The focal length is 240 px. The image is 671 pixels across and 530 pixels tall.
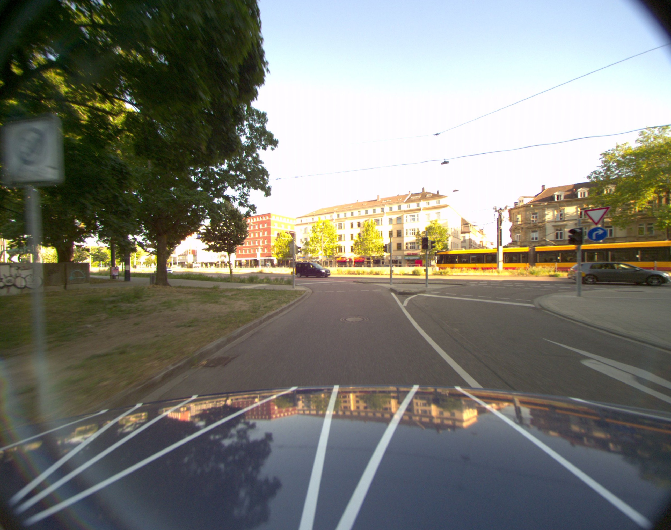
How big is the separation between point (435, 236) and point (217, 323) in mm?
56885

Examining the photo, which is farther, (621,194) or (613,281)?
(621,194)

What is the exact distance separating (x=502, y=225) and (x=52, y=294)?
35.1 metres

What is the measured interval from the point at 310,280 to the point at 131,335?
739 inches

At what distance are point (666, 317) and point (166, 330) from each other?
13935 millimetres

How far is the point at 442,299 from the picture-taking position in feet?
34.9

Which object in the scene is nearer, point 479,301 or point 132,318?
point 132,318

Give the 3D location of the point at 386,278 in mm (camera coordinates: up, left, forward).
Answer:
(-1082, -5080, 24352)

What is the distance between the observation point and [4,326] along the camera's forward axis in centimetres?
563

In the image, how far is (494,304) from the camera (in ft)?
30.9

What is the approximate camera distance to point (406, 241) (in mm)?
59123

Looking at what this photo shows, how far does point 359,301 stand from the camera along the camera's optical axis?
10557 mm

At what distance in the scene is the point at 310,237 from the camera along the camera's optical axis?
62.8 m

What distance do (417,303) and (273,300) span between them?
614cm

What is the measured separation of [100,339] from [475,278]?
23899mm

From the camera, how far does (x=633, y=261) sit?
25.3m

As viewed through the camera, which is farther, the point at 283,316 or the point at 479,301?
the point at 479,301

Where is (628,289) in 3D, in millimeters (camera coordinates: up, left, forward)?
(-1162, -15333, 12394)

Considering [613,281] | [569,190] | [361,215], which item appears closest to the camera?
[613,281]

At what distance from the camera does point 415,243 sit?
190 feet

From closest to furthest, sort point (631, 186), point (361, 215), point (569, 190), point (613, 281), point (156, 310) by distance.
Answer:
point (156, 310) → point (613, 281) → point (631, 186) → point (569, 190) → point (361, 215)

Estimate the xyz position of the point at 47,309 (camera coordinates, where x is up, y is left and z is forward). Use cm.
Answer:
(-132, 919, 747)

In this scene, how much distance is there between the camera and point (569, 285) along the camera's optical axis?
1557cm
